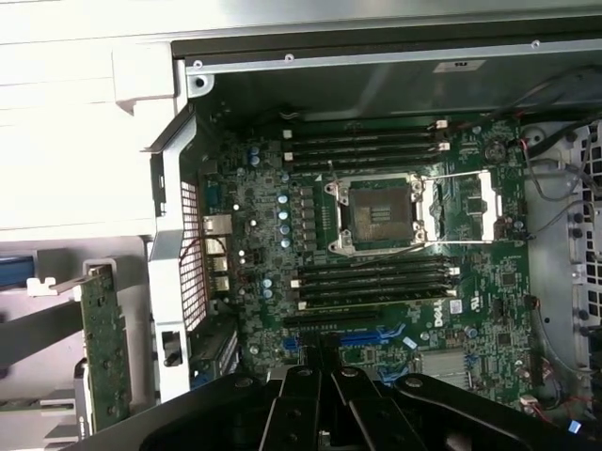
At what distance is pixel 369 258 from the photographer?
1.156 ft

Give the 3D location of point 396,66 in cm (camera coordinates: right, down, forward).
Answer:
(6.3, -10.7, 23.9)

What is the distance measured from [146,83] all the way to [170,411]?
0.175 meters

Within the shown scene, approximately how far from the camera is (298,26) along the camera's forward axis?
199 mm

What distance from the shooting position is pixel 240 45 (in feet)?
0.653

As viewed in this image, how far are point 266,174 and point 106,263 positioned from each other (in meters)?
0.164

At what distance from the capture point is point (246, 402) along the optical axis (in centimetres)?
9.4

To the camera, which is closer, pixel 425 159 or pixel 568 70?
pixel 568 70

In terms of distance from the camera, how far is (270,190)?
35.0 centimetres

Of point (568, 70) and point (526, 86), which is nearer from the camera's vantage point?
point (568, 70)

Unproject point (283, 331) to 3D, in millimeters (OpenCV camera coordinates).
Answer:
(-16, 97, 354)

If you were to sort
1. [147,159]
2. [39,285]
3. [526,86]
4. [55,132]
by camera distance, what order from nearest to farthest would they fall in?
[147,159], [39,285], [526,86], [55,132]

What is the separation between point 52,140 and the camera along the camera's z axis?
36.6 cm

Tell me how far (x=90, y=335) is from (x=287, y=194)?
20.2 centimetres

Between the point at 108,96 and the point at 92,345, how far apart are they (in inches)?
9.36

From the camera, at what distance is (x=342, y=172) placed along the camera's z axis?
0.351m

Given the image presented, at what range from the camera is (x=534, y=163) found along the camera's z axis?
36.9cm

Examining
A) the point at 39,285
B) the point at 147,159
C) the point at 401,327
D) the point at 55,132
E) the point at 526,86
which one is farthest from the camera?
the point at 55,132

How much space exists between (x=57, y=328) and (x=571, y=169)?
1.658 ft

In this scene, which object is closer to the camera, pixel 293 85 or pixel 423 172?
pixel 293 85

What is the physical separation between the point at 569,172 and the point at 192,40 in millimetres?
374

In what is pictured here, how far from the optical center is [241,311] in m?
0.352

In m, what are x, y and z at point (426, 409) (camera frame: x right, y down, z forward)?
(0.032, 0.045, 0.093)
